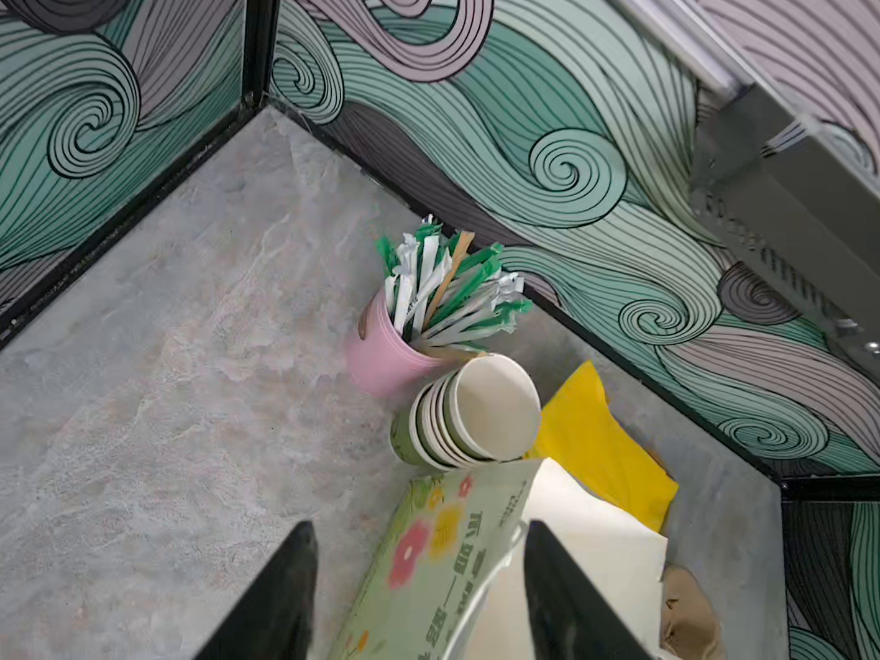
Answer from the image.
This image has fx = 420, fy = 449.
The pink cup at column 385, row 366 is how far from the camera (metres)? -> Around 0.456 m.
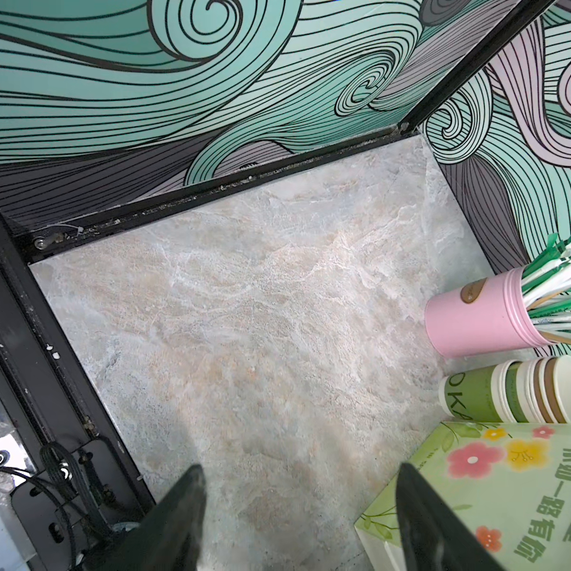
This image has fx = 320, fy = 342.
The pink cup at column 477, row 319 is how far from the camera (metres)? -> Around 0.464 m.
